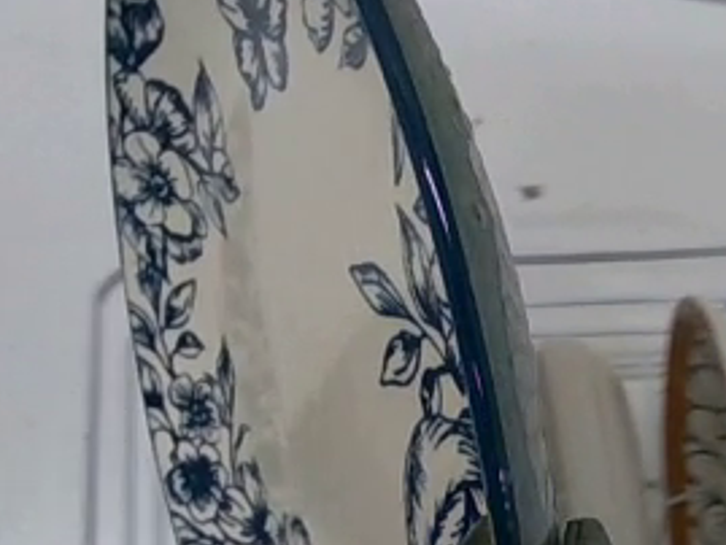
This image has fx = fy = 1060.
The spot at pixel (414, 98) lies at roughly 0.133 m from the camera.
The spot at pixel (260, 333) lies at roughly 0.258 m from the camera.
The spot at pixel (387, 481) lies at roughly 0.196 m from the camera.
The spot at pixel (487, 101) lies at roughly 0.609 m from the camera.
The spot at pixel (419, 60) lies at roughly 0.137 m from the camera.
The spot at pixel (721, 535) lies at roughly 0.444 m from the camera.
